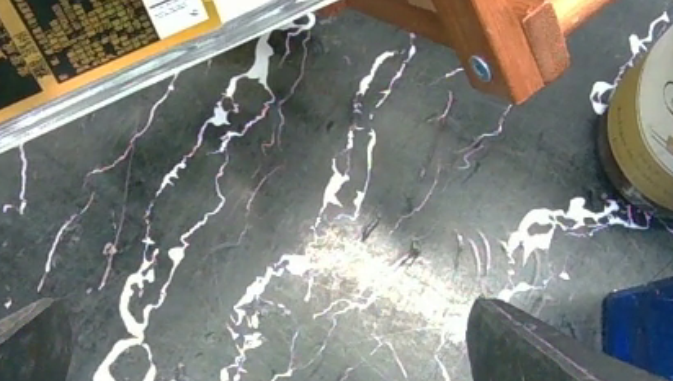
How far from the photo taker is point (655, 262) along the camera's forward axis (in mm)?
323

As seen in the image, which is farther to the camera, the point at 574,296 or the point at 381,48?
the point at 381,48

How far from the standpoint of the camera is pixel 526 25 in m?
0.168

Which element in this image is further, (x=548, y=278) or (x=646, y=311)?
(x=548, y=278)

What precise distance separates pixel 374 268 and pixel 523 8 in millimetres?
174

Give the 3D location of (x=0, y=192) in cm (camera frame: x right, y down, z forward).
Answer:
(-16.4, 0.1, 33.3)

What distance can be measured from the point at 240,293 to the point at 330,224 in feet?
0.170

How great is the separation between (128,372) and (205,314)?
0.043 m

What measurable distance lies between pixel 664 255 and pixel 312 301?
0.514 ft

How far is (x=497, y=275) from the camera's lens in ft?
1.055

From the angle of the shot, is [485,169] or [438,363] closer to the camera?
[438,363]

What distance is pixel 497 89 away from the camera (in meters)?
0.178

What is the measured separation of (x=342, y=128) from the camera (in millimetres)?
339

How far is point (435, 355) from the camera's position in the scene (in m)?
0.313

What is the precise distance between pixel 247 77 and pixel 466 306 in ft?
0.489

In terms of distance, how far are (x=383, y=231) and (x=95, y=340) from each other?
141 millimetres

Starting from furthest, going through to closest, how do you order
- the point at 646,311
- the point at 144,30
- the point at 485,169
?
1. the point at 485,169
2. the point at 646,311
3. the point at 144,30

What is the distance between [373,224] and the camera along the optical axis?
1.076 feet

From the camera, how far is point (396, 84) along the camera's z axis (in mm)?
344

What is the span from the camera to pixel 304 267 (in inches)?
12.73

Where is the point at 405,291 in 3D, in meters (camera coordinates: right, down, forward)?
(0.031, 0.046, 0.320)

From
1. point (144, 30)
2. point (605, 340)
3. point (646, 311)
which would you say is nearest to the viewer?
point (144, 30)

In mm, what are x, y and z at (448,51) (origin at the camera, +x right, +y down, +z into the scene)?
(53, -66, 348)
